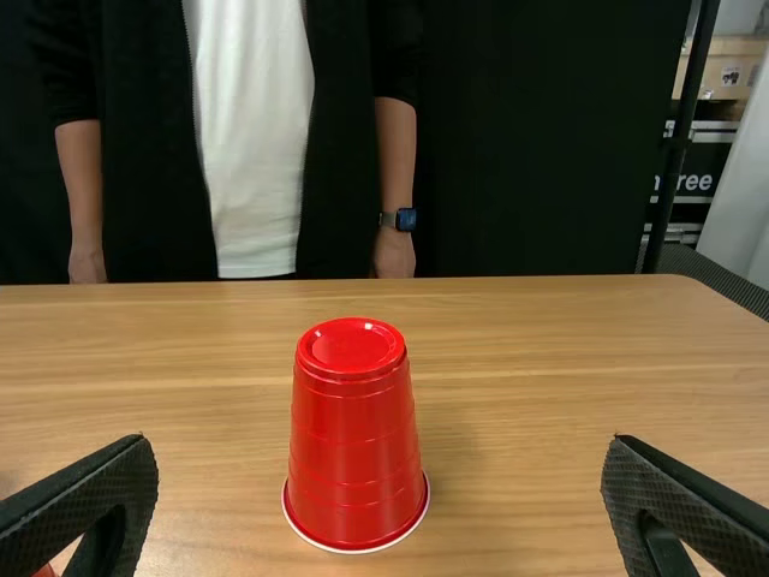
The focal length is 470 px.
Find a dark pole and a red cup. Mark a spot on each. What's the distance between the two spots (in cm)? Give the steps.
Dark pole: at (687, 120), depth ≈ 93.2 cm
Red cup: at (356, 492), depth ≈ 26.3 cm
Gap across the image ≈ 78.7 cm
Depth gap = 93.2 - 26.3 = 66.9 cm
Total distance = √(gap across the image² + depth gap²) = √(78.7² + 66.9²) = 103.3 cm
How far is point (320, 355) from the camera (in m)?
0.26
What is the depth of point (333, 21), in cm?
60.1
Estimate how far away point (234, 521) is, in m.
0.29
